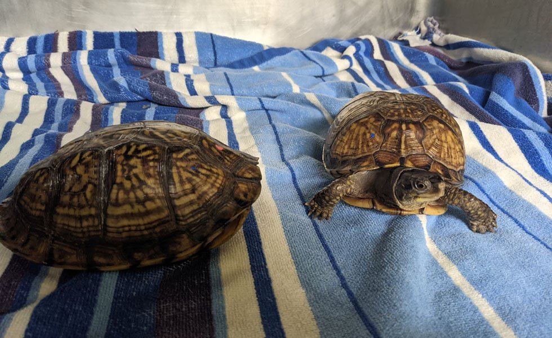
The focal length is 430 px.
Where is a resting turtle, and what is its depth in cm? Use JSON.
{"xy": [397, 160], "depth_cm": 32.0}
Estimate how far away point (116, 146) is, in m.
0.255
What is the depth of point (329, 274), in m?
0.268
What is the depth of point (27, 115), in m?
0.414
